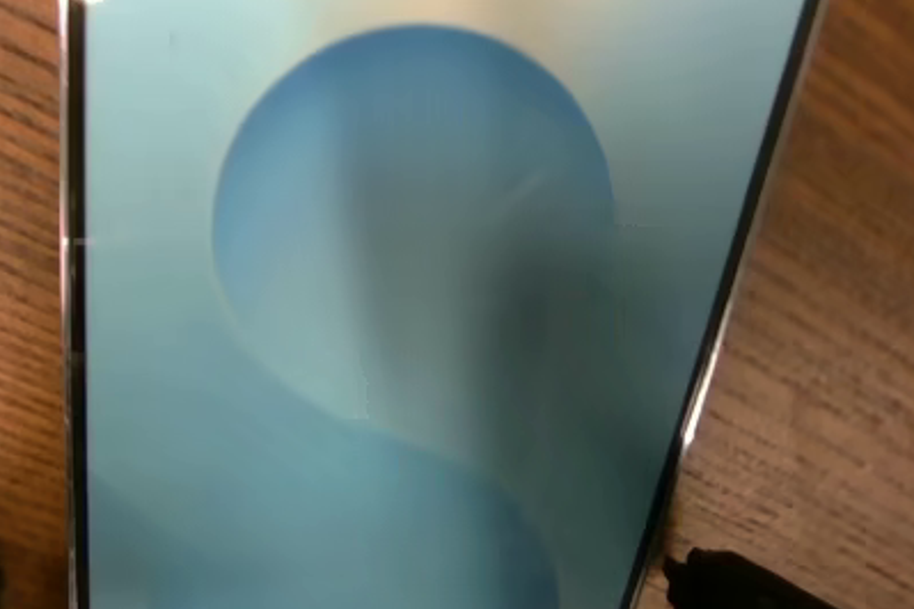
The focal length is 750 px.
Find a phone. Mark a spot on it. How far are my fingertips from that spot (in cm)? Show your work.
Where the fingertips would meet: pixel (347, 583), depth ~ 9.5 cm
Phone: pixel (427, 108), depth ~ 7.7 cm
Forward = object depth - fingertip depth = 7.7 - 9.5 = -1.8 cm
Right of the fingertips ~ 0.8 cm
Down from the fingertips ~ -5.6 cm
Distance = sqrt(forward**2 + right**2 + down**2) = sqrt((-1.8)**2 + 0.8**2 + (-5.6)**2) = 5.9 cm
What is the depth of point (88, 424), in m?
0.088
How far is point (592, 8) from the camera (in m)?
0.074
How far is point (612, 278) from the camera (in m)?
0.084
